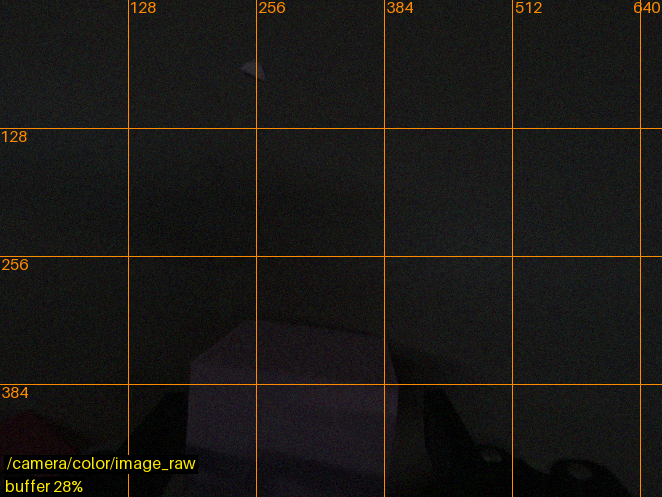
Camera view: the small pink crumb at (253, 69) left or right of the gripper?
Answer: Left
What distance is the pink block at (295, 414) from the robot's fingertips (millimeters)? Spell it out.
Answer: Fifty-eight millimetres
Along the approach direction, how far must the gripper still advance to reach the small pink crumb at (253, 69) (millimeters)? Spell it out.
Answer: Seventeen millimetres
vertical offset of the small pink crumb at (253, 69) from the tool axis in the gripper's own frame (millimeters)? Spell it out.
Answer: Up: one hundred thirty-three millimetres
